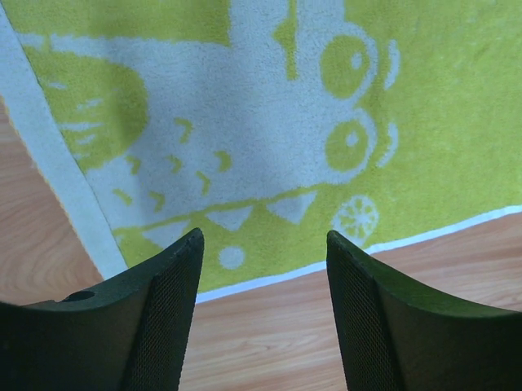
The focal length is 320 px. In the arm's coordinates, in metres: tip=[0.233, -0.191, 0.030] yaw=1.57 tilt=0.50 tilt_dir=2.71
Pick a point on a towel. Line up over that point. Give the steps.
Towel: pixel (269, 124)
Going straight down, the gripper lands at: (255, 220)
Gap right in the picture ≈ 0.007 m
Gap up in the picture ≈ 0.051 m
Picture right, in the arm's axes = (cos(yaw), sin(yaw)) = (cos(1.57), sin(1.57)) = (0.001, 1.000)
Picture up, in the arm's axes = (-sin(yaw), cos(yaw)) = (-1.000, 0.001)
Move = gap right × picture right + gap up × picture up = 0.007 × (0.001, 1.000) + 0.051 × (-1.000, 0.001) = (-0.051, 0.007) m
Goal = tip + move = (0.233, -0.191) + (-0.051, 0.007) = (0.182, -0.184) m
Length of the move = √((-0.051)² + 0.007²) = 0.051 m
Already lined up (within 0.02 m)? 0.051 ≥ 0.02, so no
